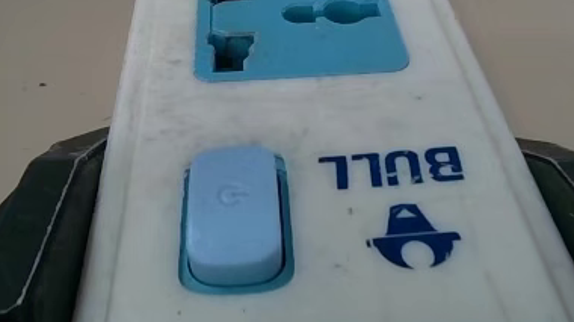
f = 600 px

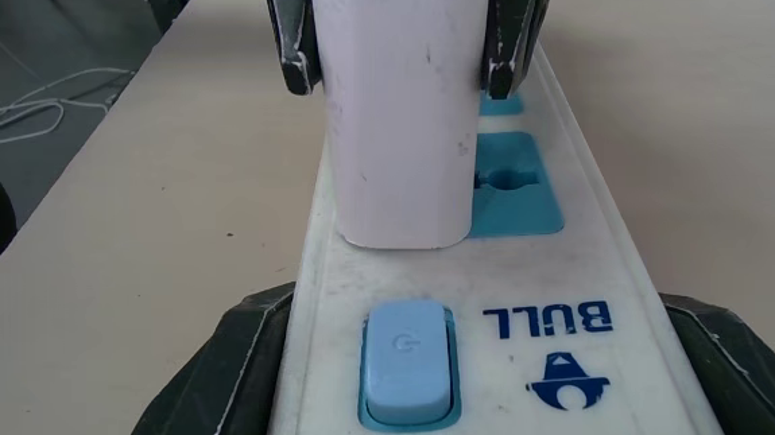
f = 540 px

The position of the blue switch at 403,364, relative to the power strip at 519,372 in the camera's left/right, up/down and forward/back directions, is 1.5 centimeters to the left, 0.2 centimeters up and 0.3 centimeters back.
